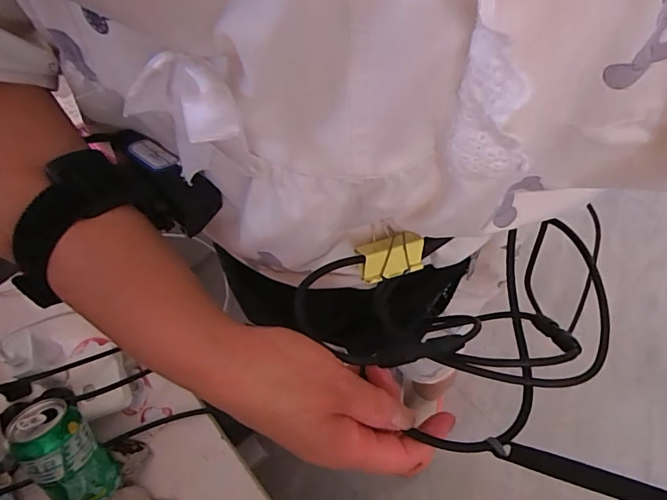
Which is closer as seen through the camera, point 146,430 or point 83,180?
point 83,180

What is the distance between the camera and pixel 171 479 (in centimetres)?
49.9

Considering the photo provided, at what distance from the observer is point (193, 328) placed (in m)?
0.21

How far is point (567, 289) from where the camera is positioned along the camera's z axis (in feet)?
4.59

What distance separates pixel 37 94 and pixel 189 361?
0.17 meters

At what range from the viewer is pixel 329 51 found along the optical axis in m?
0.17

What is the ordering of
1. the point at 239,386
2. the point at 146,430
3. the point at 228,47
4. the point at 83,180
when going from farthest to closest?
the point at 146,430
the point at 83,180
the point at 239,386
the point at 228,47

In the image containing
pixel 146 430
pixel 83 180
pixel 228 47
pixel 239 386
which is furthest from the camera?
pixel 146 430

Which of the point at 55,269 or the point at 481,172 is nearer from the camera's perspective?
the point at 481,172

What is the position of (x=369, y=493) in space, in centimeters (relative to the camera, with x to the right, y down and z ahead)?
(9.3, 63.3, 113.4)

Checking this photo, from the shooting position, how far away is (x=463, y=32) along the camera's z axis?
15.1 centimetres

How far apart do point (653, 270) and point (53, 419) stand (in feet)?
5.39

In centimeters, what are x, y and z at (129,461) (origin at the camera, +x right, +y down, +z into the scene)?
(-22.7, 23.6, 49.6)

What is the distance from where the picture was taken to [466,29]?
15.0cm

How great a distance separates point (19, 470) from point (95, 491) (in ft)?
0.34

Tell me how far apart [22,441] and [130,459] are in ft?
0.39

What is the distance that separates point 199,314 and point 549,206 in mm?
203

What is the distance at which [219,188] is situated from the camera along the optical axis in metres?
0.28

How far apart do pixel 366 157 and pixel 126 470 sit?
0.47 meters

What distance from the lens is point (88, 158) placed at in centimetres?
24.6

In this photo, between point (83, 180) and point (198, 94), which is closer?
point (198, 94)

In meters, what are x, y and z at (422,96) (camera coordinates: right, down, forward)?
(0.032, -0.053, 0.173)

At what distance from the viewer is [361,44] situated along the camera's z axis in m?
0.16
